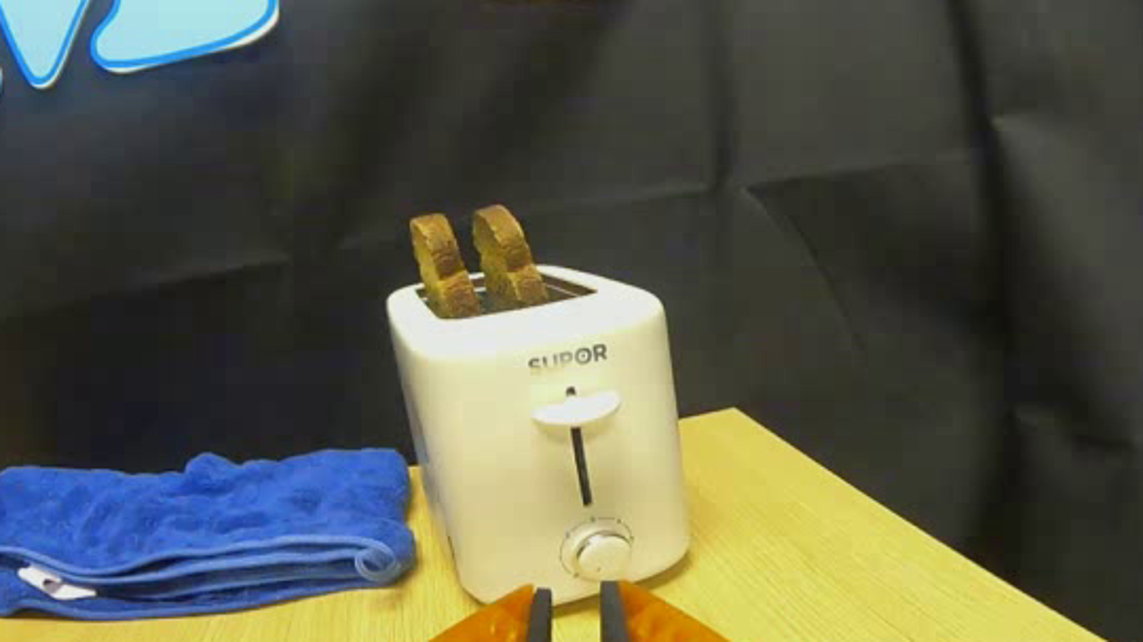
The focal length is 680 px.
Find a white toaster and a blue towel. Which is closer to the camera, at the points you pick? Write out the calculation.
White toaster: pixel (539, 385), depth ≈ 25.8 cm
Blue towel: pixel (212, 539), depth ≈ 30.9 cm
Comparison: 25.8 < 30.9
Closer to the camera: white toaster
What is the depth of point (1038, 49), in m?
0.342
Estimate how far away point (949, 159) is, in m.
0.413
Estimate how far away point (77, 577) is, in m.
0.266
